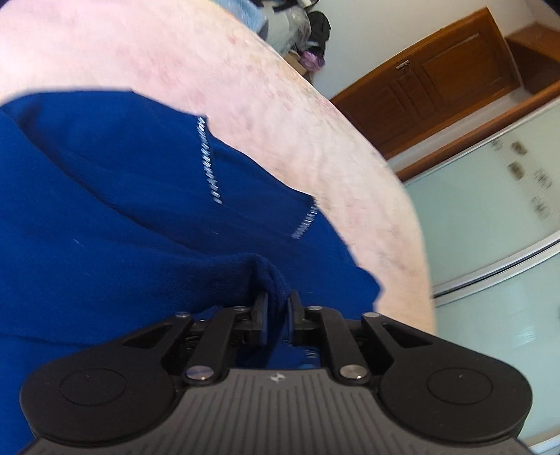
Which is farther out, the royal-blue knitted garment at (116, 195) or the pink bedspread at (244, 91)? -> the pink bedspread
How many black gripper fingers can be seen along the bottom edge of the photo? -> There are two black gripper fingers.
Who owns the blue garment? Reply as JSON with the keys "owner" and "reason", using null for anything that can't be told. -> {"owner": null, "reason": "The photo can't show who the garment belongs to."}
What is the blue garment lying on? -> The blue garment is lying on a pale, pinkish cloth-covered surface.
